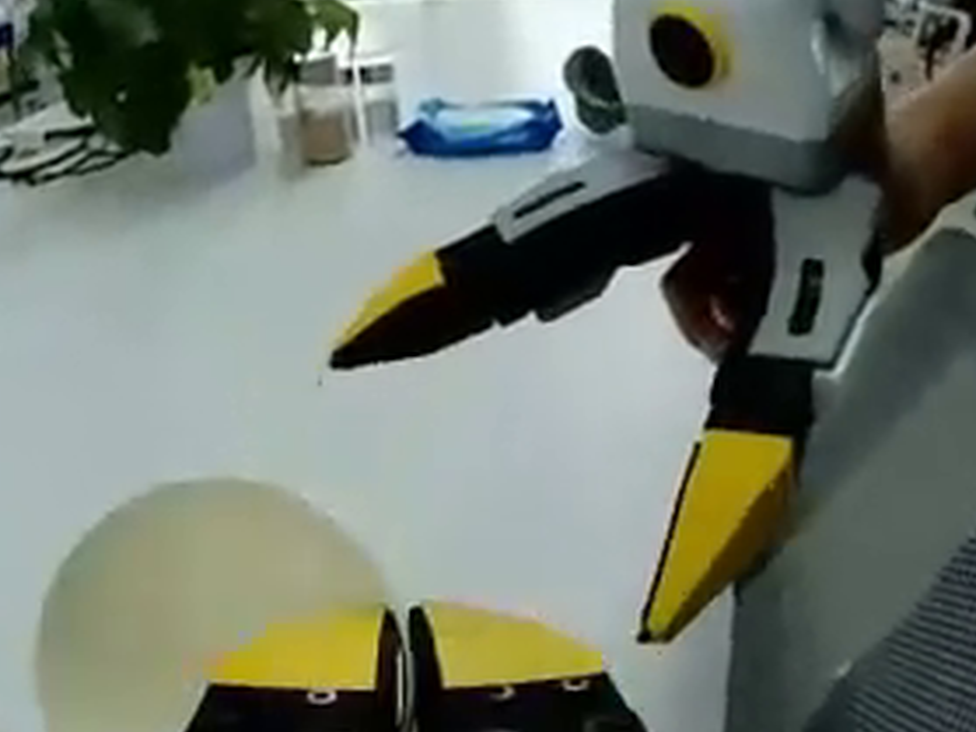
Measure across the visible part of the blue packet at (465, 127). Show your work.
Actual span ≈ 16.9 cm
Edge pixels: (407, 127), (561, 127)
Span in pixels = 561 − 407 = 154 px
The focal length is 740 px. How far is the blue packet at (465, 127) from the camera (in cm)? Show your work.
Distance from the camera = focal length × actual span / span in pixels = 740 × 16.9 / 154 = 81.2 cm
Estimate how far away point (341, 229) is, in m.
0.667
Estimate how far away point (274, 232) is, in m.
0.677
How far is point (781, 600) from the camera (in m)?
0.296
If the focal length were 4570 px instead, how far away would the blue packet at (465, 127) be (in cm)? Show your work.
Distance from the camera = focal length × actual span / span in pixels = 4570 × 16.9 / 154 = 501.5 cm
